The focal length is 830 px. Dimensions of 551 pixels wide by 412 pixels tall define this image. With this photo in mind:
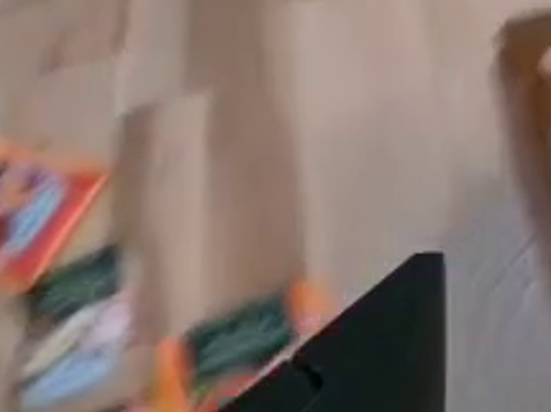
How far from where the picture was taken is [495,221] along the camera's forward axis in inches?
12.22

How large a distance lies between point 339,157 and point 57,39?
0.19 meters

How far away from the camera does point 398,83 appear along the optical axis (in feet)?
1.23

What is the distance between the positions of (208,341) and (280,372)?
25.9 cm

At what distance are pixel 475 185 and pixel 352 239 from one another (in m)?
0.05

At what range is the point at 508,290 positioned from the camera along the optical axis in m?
0.29

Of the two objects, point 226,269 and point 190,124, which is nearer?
point 226,269

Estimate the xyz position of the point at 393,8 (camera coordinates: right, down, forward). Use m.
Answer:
(0.057, -0.097, 0.402)

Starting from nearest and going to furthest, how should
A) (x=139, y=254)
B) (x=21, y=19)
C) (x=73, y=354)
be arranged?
(x=73, y=354) → (x=139, y=254) → (x=21, y=19)

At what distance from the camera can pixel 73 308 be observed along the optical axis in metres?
0.36

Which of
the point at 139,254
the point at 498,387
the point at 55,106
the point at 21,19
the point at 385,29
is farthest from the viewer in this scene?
the point at 21,19

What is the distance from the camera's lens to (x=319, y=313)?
1.050ft

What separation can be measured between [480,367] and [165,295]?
0.437 ft

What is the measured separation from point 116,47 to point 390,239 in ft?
0.65

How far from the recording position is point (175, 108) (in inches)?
16.21

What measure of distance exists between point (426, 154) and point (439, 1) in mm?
94

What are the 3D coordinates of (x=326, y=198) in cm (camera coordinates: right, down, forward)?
(2.2, -0.3, 35.2)

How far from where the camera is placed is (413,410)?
79 mm

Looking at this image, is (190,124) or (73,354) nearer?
(73,354)

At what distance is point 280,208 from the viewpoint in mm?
358

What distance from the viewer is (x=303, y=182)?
361 mm

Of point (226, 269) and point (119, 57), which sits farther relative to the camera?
point (119, 57)

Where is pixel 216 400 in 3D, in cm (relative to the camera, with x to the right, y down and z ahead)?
(-1.9, 6.9, 31.5)
